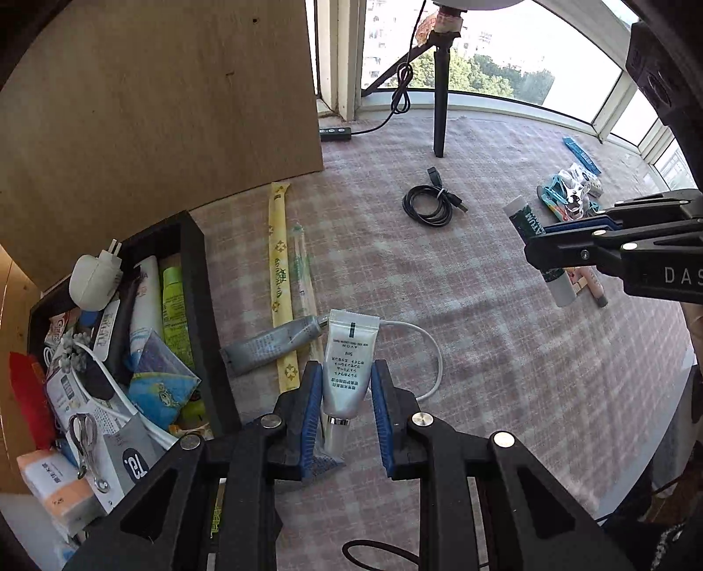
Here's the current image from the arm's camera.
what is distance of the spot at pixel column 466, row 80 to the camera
Looks like 36.5 cm.
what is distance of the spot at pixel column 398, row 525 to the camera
Looks like 17.8 cm.
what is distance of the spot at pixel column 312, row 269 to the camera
Looks like 26.6 cm.
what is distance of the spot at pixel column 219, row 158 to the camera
Looks like 25.4 cm.
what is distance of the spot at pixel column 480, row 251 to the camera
Looks like 28.0 cm.
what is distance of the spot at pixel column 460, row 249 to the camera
Looks like 28.0 cm.
